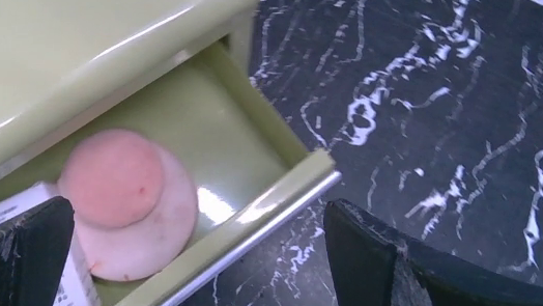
Question: Checking: how far is the drawer @ (x=198, y=110) from the smaller pinkish-tan disc @ (x=110, y=183), in mm?
Answer: 74 millimeters.

Question: Does the smaller pinkish-tan disc @ (x=110, y=183) fit in 100 millimeters of space side to side? Reply YES or NO.
Answer: YES.

Question: Depth estimate for the drawer @ (x=198, y=110), please. Give it in mm.
Answer: 293 millimeters.

